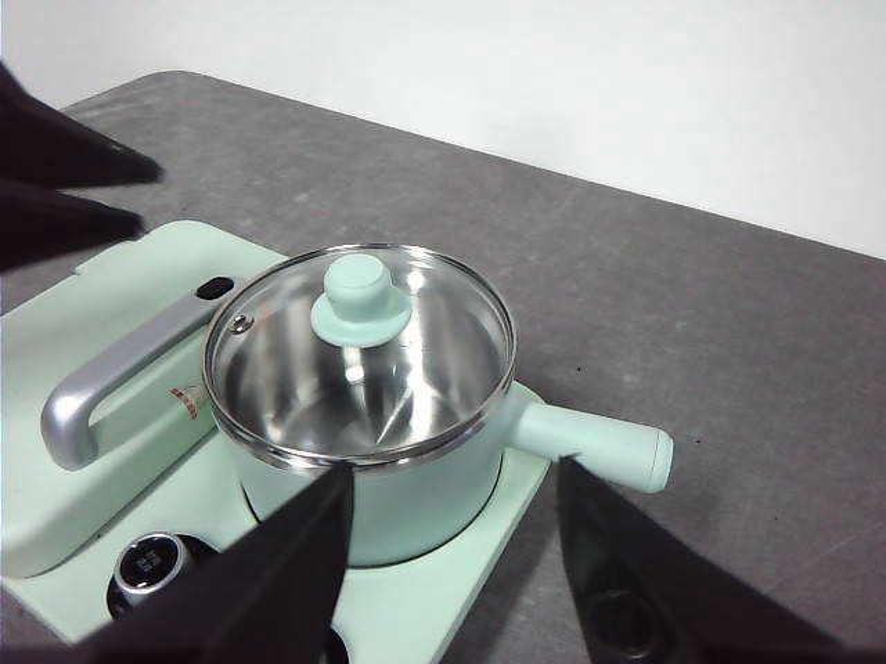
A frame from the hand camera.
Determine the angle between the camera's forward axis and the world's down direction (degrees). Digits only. 48
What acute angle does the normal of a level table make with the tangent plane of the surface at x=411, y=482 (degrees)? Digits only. 2
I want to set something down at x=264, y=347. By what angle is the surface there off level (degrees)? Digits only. 34
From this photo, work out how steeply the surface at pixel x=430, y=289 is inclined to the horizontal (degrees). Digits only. 40
